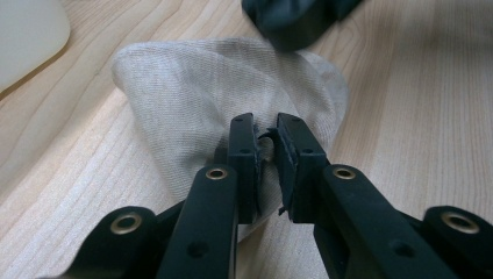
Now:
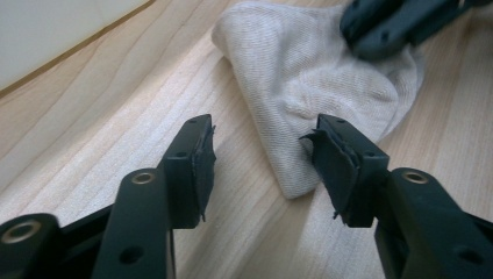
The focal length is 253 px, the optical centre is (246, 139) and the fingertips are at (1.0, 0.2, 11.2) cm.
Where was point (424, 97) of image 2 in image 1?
[358, 100]
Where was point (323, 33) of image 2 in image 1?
[230, 68]
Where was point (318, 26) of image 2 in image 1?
[223, 61]
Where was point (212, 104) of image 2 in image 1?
[127, 160]
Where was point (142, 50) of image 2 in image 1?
[50, 109]
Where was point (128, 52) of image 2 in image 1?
[34, 114]
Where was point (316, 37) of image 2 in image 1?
[223, 75]
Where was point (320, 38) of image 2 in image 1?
[227, 75]
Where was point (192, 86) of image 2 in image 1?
[105, 143]
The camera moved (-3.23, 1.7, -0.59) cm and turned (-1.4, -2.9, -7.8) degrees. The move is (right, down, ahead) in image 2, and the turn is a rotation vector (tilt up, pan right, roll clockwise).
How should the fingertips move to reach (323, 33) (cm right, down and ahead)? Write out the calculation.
Match in image 1: (230, 68)
Lens distortion: small
Corrected for the turn = (230, 68) rotated by (1.4, 2.9, 7.8) degrees = (253, 61)
Shift in x = 253 - 323 = -70 px
Pixels from centre = 253 - 246 = 7 px
Depth = (focal length * move right - pixels from centre * move ahead) / shift = (253 * (-3.23) - 7 * (-0.59)) / (-70) = (-817.19 - (-4.13)) / (-70) = -813.06 / (-70) = 11.6 cm
Right of the camera = (x - centre x) * depth / focal length = (323 - 246) * 11.6 / 253 = 3.5 cm
Down from the camera = (y - centre y) * depth / focal length = (33 - 139) * 11.6 / 253 = -4.9 cm
Offset = (right, down, depth) - fingertips = (3.5, -4.9, 11.6) - (1.0, 0.2, 11.2) = (2.5, -5.1, 0.4) cm
Between the fingers? no
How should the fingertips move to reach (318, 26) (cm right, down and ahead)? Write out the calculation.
Match in image 1: (223, 61)
Lens distortion: small
Corrected for the turn = (223, 61) rotated by (1.4, 2.9, 7.8) degrees = (247, 53)
Shift in x = 247 - 318 = -71 px
Pixels from centre = 247 - 246 = 1 px
Depth = (focal length * move right - pixels from centre * move ahead) / shift = (253 * (-3.23) - 1 * (-0.59)) / (-71) = (-817.19 - (-0.59)) / (-71) = -816.6 / (-71) = 11.5 cm
Right of the camera = (x - centre x) * depth / focal length = (318 - 246) * 11.5 / 253 = 3.3 cm
Down from the camera = (y - centre y) * depth / focal length = (26 - 139) * 11.5 / 253 = -5.1 cm
Offset = (right, down, depth) - fingertips = (3.3, -5.1, 11.5) - (1.0, 0.2, 11.2) = (2.3, -5.3, 0.3) cm
Between the fingers? no
